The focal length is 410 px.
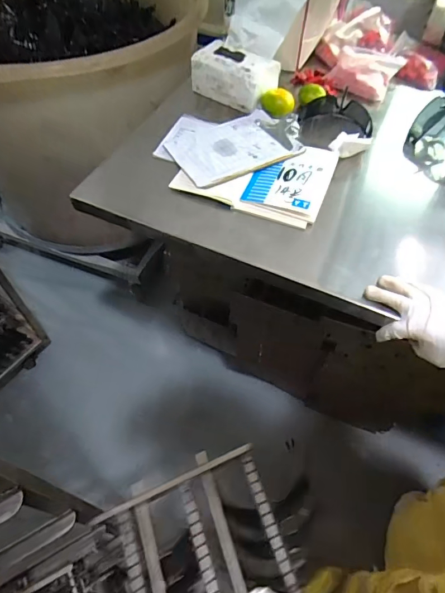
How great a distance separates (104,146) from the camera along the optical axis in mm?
1079

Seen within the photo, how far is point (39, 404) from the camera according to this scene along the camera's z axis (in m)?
1.300

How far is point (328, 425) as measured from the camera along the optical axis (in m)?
1.252

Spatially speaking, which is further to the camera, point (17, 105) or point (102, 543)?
point (17, 105)

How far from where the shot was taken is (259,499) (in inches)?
20.23

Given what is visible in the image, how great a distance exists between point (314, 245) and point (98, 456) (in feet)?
2.857

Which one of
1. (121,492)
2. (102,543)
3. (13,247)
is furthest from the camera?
(13,247)

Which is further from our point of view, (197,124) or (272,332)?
(272,332)

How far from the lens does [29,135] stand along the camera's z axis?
103.0cm

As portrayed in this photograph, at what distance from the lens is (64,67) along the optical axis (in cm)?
93.1

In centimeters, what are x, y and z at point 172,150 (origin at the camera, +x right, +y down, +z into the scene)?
(-8.9, -26.2, 72.7)

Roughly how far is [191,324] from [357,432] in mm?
597

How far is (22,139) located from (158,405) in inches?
33.28

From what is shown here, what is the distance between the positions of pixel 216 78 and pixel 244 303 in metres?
0.450

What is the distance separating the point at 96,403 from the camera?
1.319 m

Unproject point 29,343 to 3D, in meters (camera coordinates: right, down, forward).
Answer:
(-0.592, 0.142, 1.308)

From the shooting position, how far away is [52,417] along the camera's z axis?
1.280 m

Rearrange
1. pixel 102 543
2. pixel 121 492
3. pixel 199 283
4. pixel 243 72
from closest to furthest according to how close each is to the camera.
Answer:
pixel 102 543, pixel 243 72, pixel 199 283, pixel 121 492

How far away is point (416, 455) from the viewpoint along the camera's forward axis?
3.939ft

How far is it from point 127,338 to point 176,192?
2.753 ft

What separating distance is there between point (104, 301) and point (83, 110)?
69.2 centimetres

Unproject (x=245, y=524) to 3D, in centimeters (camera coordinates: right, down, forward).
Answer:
(3.2, 29.4, 54.8)
